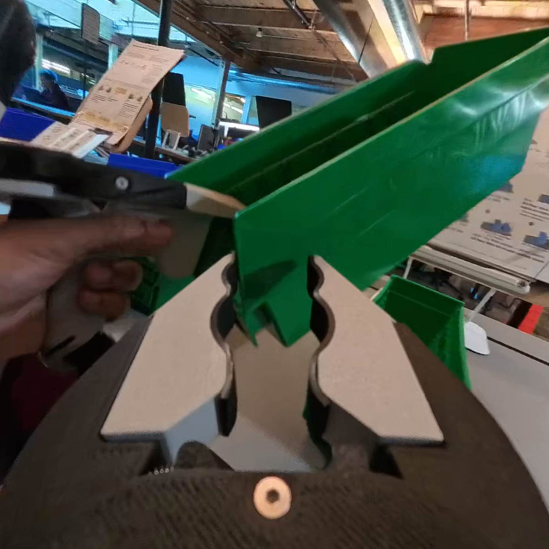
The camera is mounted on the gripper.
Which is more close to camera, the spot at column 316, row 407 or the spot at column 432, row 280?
The spot at column 316, row 407
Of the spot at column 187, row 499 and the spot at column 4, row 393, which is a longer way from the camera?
The spot at column 4, row 393
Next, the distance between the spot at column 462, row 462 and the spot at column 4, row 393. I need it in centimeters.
78.8 cm
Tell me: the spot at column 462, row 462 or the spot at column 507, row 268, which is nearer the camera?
The spot at column 462, row 462
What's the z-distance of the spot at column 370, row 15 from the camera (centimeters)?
411.7 cm
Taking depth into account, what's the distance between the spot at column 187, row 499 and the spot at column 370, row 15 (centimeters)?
541.9 cm
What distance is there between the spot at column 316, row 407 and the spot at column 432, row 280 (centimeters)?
407.4 cm
